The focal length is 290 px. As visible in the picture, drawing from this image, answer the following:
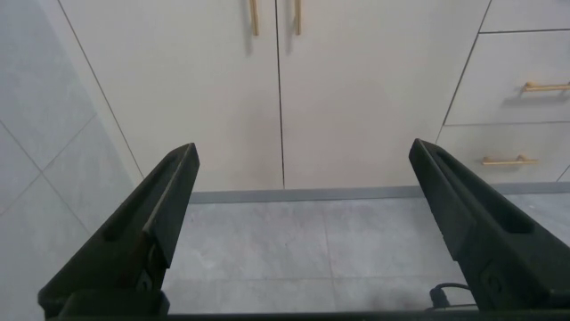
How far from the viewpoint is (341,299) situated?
0.75 m

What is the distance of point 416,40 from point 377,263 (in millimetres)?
592

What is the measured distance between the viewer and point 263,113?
2.372ft

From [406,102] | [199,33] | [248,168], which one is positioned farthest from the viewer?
[248,168]

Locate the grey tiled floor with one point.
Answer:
(312, 250)

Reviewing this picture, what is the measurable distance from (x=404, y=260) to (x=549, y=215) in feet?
1.79

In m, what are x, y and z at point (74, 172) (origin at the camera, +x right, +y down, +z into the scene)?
(-0.460, 0.020, 0.623)

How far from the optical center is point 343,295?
75.9cm

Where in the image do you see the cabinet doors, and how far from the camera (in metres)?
[267, 89], 0.678 metres

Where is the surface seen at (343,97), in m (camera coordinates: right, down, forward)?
(0.143, -0.159, 0.694)

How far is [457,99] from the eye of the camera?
0.70 metres

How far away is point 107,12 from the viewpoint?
0.56 m

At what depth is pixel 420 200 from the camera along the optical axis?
0.99 m

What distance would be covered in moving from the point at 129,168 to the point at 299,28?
618 mm

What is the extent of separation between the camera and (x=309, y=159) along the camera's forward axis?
2.713 ft

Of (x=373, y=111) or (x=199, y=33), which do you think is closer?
(x=199, y=33)

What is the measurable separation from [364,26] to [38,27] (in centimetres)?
63.3

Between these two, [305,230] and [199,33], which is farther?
[305,230]

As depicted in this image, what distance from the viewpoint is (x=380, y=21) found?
22.71 inches
